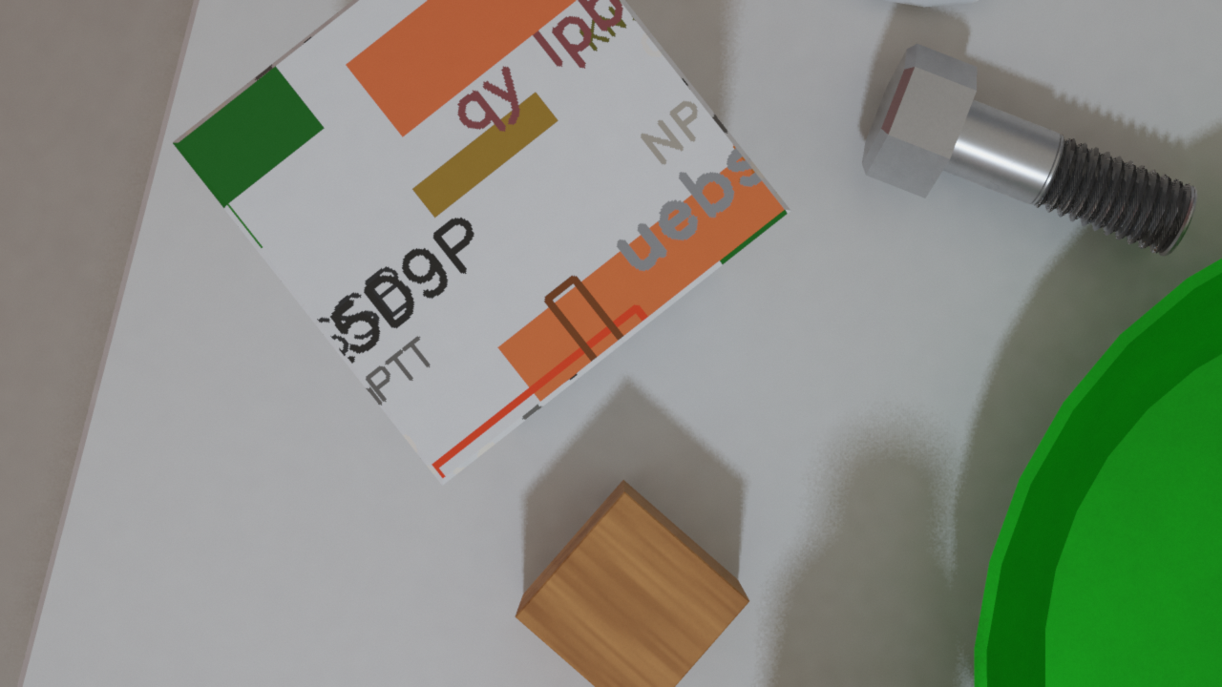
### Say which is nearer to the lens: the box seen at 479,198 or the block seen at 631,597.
box

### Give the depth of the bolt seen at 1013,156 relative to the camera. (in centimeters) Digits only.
44.1

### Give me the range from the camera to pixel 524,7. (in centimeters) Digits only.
27.3

